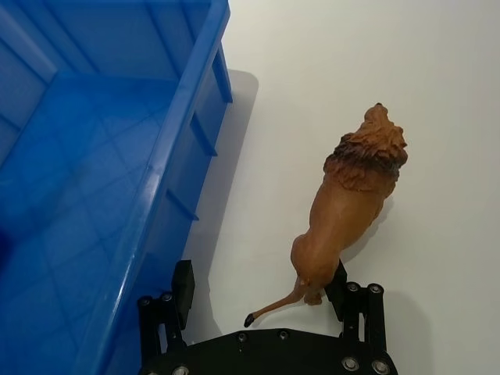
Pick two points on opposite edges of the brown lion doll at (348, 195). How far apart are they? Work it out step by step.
Physical span ≈ 10.4 cm
Endpoints: (295, 303), (388, 117)
Apparent span = √((388 − 295)² + (303 − 117)²) = 208 px
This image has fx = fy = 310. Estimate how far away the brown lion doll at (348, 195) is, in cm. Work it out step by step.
Distance from the camera = focal length × physical span / apparent span = 310 × 10.4 / 208 = 15.5 cm
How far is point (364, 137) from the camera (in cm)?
14.2
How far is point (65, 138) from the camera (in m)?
0.246
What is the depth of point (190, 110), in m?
0.154
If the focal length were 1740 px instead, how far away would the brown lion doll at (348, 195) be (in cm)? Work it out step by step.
Distance from the camera = focal length × physical span / apparent span = 1740 × 10.4 / 208 = 87.0 cm
